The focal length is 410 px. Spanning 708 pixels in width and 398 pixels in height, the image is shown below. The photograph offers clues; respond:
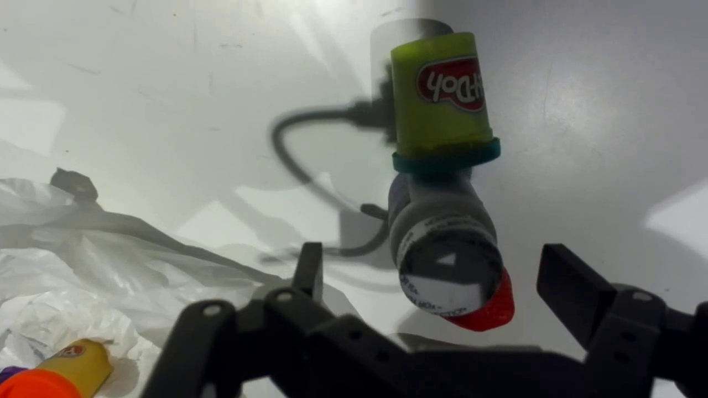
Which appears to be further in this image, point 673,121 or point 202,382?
point 673,121

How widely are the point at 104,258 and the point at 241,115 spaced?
0.337 ft

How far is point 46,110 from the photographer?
230 mm

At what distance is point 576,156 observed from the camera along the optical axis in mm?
217

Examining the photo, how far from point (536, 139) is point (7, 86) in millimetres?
292

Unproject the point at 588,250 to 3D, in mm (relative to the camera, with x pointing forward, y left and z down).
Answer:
(238, -136, 29)

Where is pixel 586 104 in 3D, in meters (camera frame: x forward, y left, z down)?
(0.207, -0.117, -0.049)

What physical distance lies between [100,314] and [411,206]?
0.233 metres

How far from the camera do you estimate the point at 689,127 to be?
0.207 meters

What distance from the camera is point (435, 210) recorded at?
16.3 centimetres

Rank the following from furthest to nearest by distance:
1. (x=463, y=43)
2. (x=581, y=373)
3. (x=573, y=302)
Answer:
(x=463, y=43) > (x=573, y=302) > (x=581, y=373)

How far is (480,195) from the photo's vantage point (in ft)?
0.754

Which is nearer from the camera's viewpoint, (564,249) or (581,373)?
(581,373)

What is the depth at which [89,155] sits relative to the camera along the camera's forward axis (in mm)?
239

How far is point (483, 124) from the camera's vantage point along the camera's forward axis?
0.179 m

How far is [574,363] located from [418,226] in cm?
7.7

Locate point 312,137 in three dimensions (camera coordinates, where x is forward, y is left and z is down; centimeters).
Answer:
(22.4, 2.4, -3.5)

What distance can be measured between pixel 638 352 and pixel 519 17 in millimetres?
163

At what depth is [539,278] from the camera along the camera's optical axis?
16.0 cm

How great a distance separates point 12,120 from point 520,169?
11.41 inches

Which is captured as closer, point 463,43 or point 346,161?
point 463,43

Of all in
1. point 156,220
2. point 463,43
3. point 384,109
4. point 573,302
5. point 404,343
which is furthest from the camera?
point 404,343

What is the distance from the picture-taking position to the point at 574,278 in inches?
5.27
